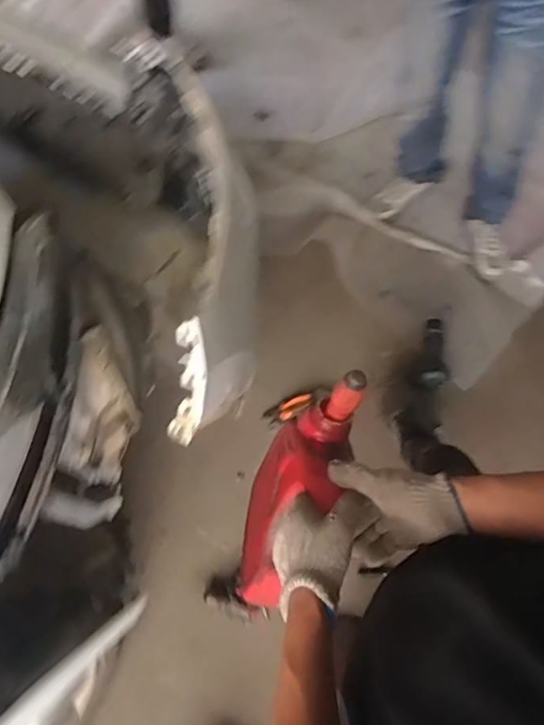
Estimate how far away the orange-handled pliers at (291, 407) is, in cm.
145.3
